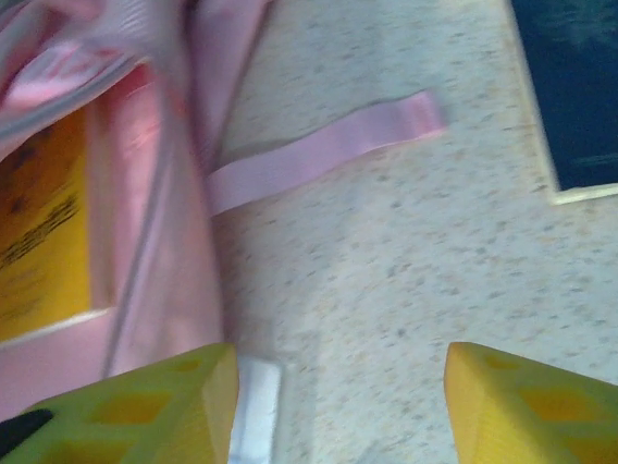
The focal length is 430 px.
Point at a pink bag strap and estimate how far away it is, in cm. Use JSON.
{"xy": [382, 125], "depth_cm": 24.6}
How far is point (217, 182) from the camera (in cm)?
27.1
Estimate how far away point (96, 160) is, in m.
0.25
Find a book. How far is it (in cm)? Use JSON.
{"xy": [595, 5], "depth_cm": 20.2}
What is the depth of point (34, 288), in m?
0.26
